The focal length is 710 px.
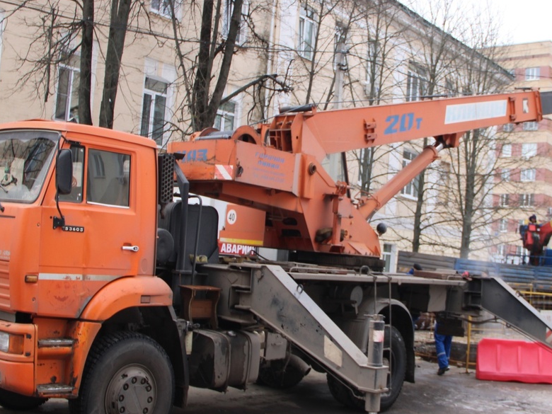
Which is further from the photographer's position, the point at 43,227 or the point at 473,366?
the point at 473,366

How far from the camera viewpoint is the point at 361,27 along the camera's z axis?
24296 millimetres

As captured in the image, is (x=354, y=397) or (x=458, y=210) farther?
(x=458, y=210)

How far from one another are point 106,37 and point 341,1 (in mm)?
6091

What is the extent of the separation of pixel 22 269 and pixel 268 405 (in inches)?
165

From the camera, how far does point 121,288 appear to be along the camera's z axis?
6258mm

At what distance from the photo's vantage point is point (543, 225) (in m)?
25.1

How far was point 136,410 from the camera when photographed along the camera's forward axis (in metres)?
6.23

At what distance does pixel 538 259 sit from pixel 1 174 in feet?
77.0

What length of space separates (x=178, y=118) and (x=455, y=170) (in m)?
12.5

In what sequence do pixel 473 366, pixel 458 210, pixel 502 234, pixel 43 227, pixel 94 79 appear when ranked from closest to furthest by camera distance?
pixel 43 227, pixel 473 366, pixel 94 79, pixel 458 210, pixel 502 234

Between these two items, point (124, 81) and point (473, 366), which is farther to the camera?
point (124, 81)

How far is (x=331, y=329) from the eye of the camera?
263 inches

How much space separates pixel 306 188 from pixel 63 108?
1157cm

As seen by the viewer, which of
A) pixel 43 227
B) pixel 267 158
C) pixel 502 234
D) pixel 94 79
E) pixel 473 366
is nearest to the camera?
pixel 43 227

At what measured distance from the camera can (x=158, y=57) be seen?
20152 mm

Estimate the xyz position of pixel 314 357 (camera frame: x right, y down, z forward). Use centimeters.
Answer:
(37, 144, 675)

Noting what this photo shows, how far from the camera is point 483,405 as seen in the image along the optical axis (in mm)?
9566

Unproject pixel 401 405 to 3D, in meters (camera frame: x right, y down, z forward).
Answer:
(1.69, 2.67, 9.33)

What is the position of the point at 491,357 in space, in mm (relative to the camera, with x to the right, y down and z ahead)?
(3634, 2533, 11617)

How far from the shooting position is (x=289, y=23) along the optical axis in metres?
23.3

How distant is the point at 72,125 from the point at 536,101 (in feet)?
25.9

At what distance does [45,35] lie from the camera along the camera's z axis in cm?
1476
